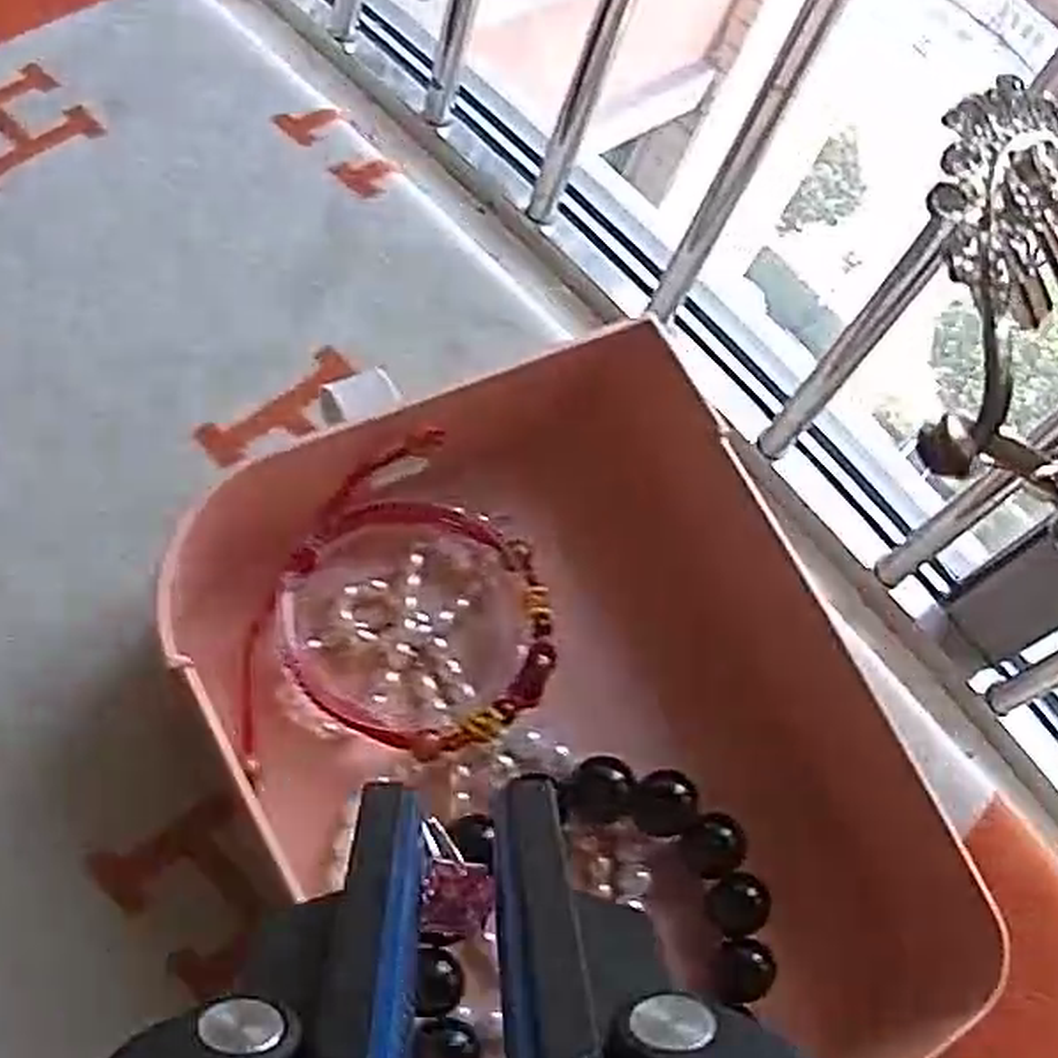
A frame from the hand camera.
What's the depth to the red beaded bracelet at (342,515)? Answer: The depth is 26.7 centimetres.
